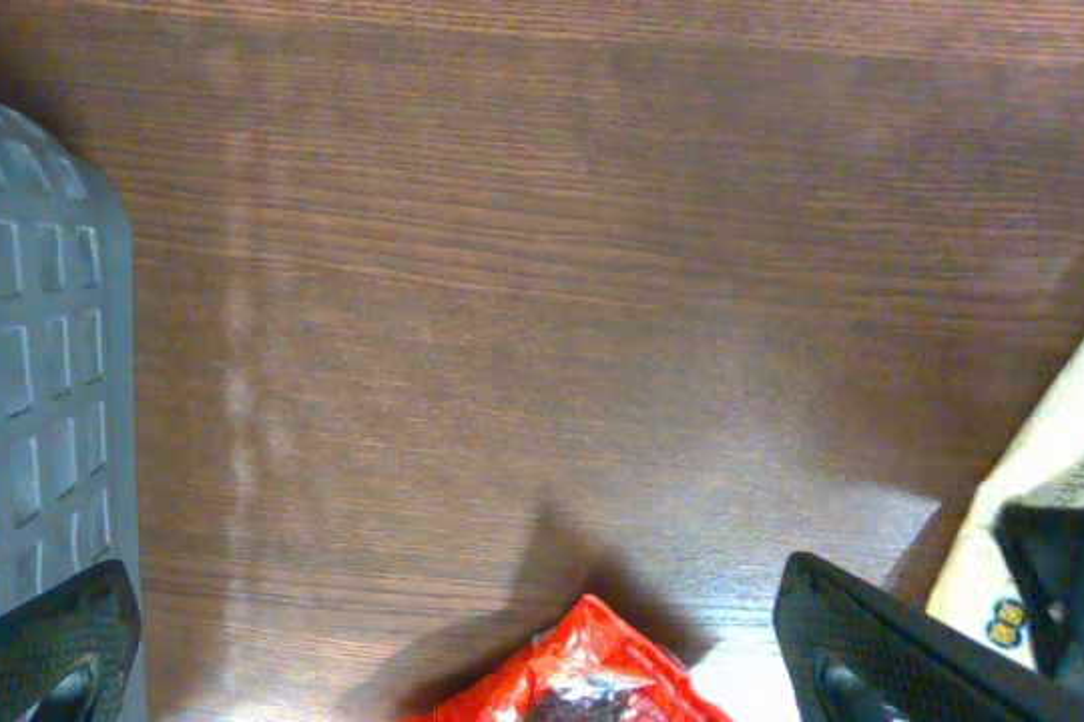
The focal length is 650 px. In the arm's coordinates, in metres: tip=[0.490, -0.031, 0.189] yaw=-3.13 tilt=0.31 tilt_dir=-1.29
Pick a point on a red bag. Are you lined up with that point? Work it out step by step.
Red bag: pixel (591, 670)
Going straight down, the gripper lands at: (497, 370)
Error right in the image ≈ 0.043 m
Error up in the image ≈ -0.125 m
Image right, in the arm's axes = (cos(yaw), sin(yaw)) = (cos(-3.13), sin(-3.13)) = (-1.000, -0.012)
Image up, in the arm's axes = (-sin(yaw), cos(yaw)) = (0.012, -1.000)
Move = error right * image right + error up * image up = 0.043 * (-1.000, -0.012) + (-0.125) * (0.012, -1.000) = (-0.044, 0.124) m
Goal = tip + move = (0.490, -0.031) + (-0.044, 0.124) = (0.446, 0.093) m
Distance to move = sqrt((-0.044)^2 + 0.124^2) = 0.132 m
Lined up (within 0.02 m)? 0.132 >= 0.02, so no
